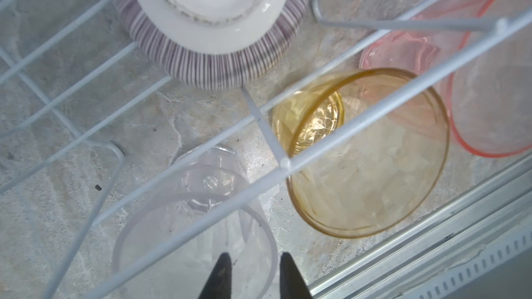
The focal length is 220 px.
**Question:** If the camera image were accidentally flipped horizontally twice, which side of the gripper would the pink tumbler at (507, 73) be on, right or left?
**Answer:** right

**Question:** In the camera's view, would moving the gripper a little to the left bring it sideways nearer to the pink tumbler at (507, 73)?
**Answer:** no

